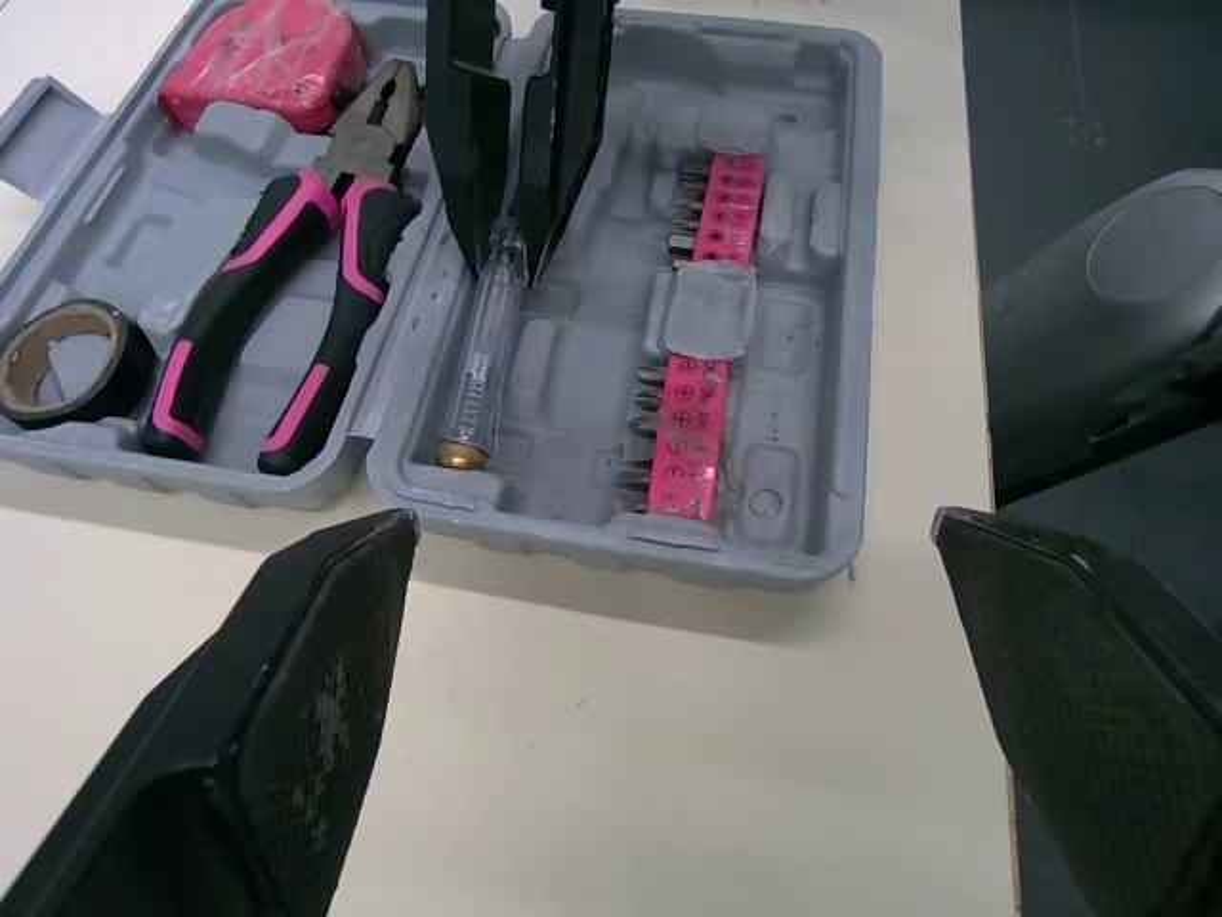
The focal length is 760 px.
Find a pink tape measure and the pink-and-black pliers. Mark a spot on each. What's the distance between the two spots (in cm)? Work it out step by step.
Pink tape measure: at (258, 67), depth ≈ 25.3 cm
Pink-and-black pliers: at (239, 298), depth ≈ 21.2 cm
Difference in the image plane ≈ 8.9 cm
Depth difference = 25.3 − 21.2 = 4.1 cm
Straight-line distance = √(difference in the image plane² + depth difference²) = √(8.9² + 4.1²) = 9.8 cm
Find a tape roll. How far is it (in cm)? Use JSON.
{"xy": [60, 363], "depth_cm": 20.8}
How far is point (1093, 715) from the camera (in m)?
0.070
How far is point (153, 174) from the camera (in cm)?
24.8
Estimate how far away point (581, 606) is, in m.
0.184
